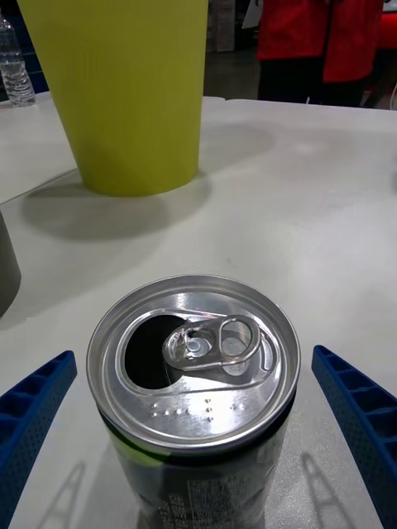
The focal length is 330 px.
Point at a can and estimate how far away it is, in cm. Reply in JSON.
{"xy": [198, 401], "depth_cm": 7.1}
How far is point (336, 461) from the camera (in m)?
0.153
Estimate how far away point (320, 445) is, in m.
0.159
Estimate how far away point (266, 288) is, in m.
0.251
